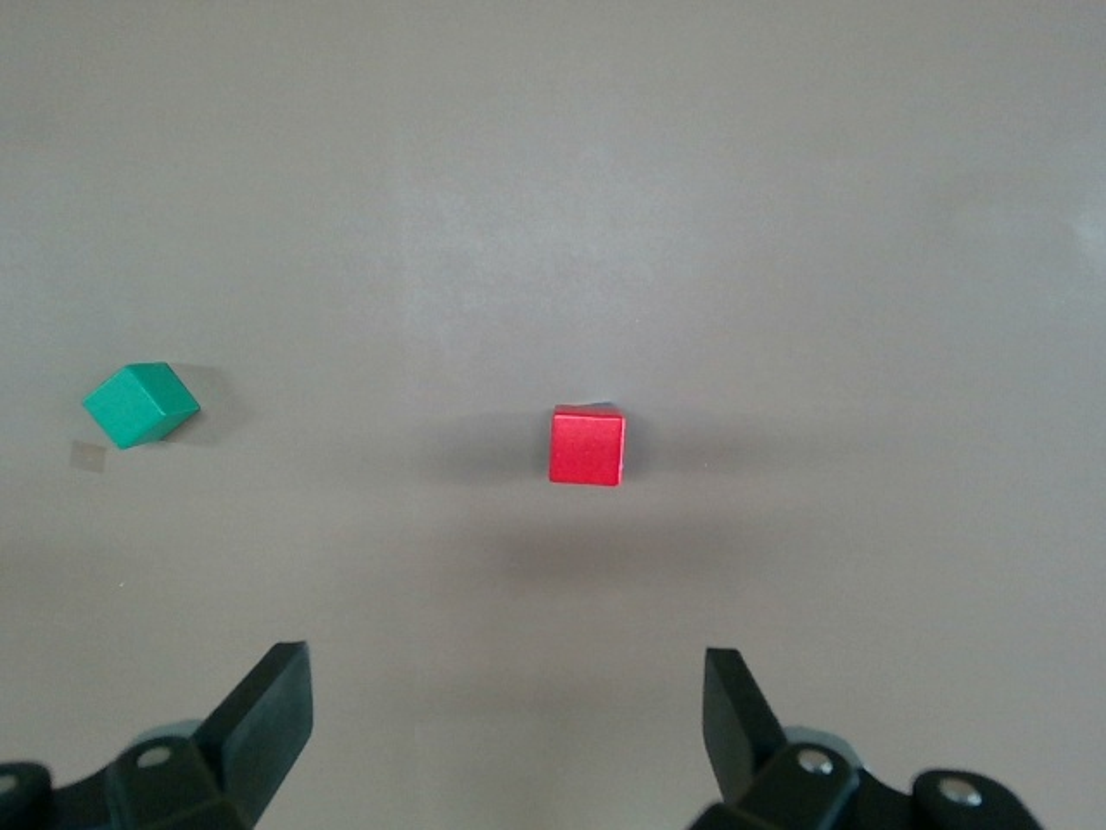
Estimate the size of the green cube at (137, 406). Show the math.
True size ≈ 6.7 cm
Endpoints: (106, 431), (177, 376)
Size in the image = √((177 − 106)² + (431 − 376)²) = 90 px
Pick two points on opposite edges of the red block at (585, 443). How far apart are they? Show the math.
True size ≈ 4.9 cm
Endpoints: (552, 442), (623, 446)
Size in the image = √((623 − 552)² + (446 − 442)²) = 71 px
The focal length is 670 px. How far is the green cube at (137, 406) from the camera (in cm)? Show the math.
Distance from the camera = focal length × true size ÷ size in the image = 670 × 6.7 ÷ 90 = 49.9 cm
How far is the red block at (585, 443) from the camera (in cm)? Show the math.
Distance from the camera = focal length × true size ÷ size in the image = 670 × 4.9 ÷ 71 = 46.2 cm
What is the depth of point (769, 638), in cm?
57.8
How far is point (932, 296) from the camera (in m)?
0.54
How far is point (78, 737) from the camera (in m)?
0.61
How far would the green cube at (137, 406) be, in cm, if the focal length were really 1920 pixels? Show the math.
Distance from the camera = focal length × true size ÷ size in the image = 1920 × 6.7 ÷ 90 = 142.9 cm
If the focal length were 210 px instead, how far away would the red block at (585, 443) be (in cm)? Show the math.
Distance from the camera = focal length × true size ÷ size in the image = 210 × 4.9 ÷ 71 = 14.5 cm
